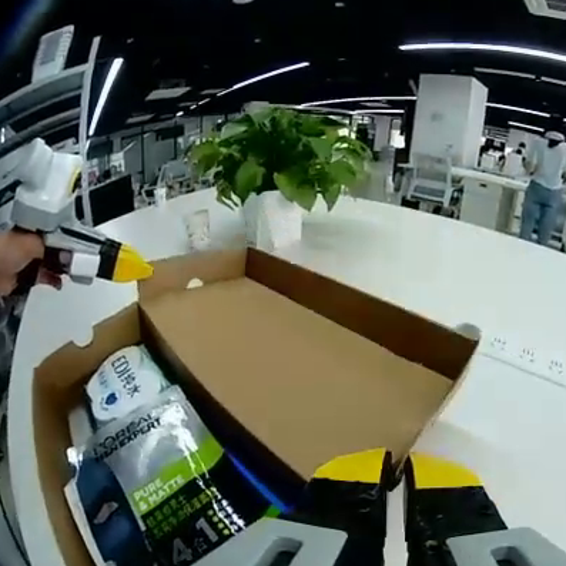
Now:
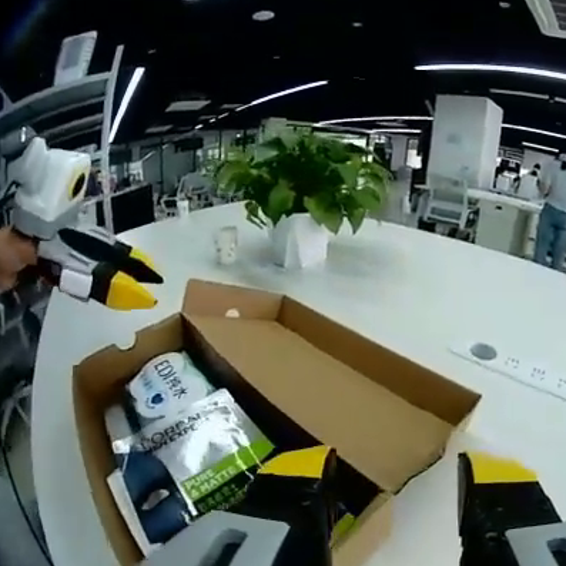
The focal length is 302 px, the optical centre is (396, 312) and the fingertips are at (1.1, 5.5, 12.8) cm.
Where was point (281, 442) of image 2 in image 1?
[228, 445]
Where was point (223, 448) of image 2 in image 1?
[172, 453]
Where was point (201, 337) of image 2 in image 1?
[154, 327]
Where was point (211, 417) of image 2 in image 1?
[162, 417]
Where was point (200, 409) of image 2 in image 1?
[151, 409]
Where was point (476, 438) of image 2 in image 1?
[450, 425]
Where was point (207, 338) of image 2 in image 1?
[158, 328]
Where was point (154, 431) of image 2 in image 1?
[106, 435]
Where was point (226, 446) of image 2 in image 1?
[175, 451]
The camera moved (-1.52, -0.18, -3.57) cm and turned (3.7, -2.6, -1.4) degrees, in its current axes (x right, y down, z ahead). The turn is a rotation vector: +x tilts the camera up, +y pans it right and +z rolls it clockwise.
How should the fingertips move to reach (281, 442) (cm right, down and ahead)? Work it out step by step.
Match in image 1: (228, 445)
Lens distortion: too large to triangulate
Estimated depth ≈ 19.0 cm
Right of the camera ≈ -8.2 cm
Down from the camera ≈ 9.3 cm
Offset = (right, down, depth) - fingertips = (-8.2, 9.3, 19.0) - (1.1, 5.5, 12.8) = (-9.3, 3.8, 6.2) cm
Is that point where the fingertips would close? no
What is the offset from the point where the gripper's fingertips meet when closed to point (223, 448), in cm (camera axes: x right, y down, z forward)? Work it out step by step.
Match in image 1: (172, 453)
Lens distortion: too large to triangulate
Estimated depth ≈ 16.9 cm
Right of the camera ≈ -12.0 cm
Down from the camera ≈ 9.4 cm
Offset = (right, down, depth) - fingertips = (-12.0, 9.4, 16.9) - (1.1, 5.5, 12.8) = (-13.1, 3.9, 4.1) cm
Is that point where the fingertips would close? no
